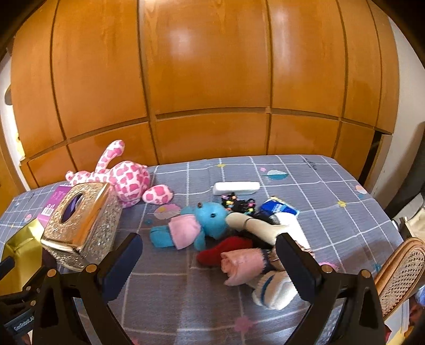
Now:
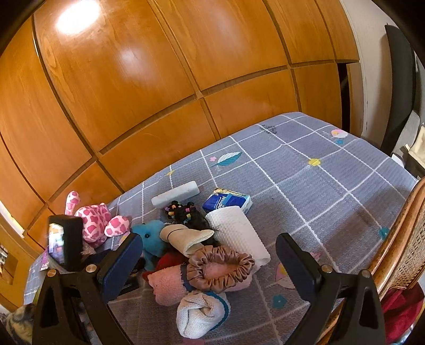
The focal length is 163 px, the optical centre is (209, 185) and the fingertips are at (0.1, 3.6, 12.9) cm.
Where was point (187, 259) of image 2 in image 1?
[270, 246]
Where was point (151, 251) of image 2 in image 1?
[209, 231]
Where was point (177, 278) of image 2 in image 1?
[261, 259]
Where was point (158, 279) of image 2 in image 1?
[242, 257]
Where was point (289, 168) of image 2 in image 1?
[323, 201]
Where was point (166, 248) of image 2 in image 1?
[228, 232]
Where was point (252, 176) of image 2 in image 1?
[296, 196]
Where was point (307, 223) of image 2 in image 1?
[333, 244]
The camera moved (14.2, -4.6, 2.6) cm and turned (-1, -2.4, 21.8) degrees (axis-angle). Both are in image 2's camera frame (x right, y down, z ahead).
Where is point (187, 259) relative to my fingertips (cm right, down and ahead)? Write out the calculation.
In image 1: (270, 246)
Lens distortion: too large to triangulate
Estimated depth ≈ 19.6 cm
Right of the camera ≈ -2.8 cm
Down from the camera ≈ 9.7 cm
From the fingertips = (right, down, depth) − fingertips = (-2.8, 9.7, 19.6) − (0.1, 3.6, 12.9) = (-2.9, 6.1, 6.7) cm
Would closing now pinch that exact spot? no
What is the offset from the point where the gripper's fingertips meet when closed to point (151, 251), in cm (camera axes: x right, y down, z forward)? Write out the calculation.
In image 1: (209, 231)
Lens distortion: too large to triangulate
Estimated depth ≈ 25.1 cm
Right of the camera ≈ -9.9 cm
Down from the camera ≈ 11.4 cm
From the fingertips = (right, down, depth) − fingertips = (-9.9, 11.4, 25.1) − (0.1, 3.6, 12.9) = (-10.0, 7.8, 12.2) cm
Would closing now pinch that exact spot? no
